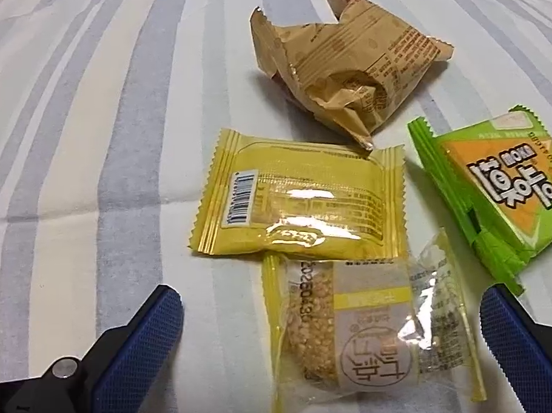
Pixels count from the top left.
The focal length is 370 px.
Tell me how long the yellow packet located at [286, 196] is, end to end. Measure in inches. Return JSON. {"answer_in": 2.9}
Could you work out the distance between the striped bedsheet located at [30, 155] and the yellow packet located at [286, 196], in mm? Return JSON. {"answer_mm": 134}
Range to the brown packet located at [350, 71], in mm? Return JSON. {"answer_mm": 145}
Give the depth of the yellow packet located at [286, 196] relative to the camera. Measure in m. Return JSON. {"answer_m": 0.132}
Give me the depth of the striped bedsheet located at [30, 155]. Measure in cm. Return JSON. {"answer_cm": 14.1}
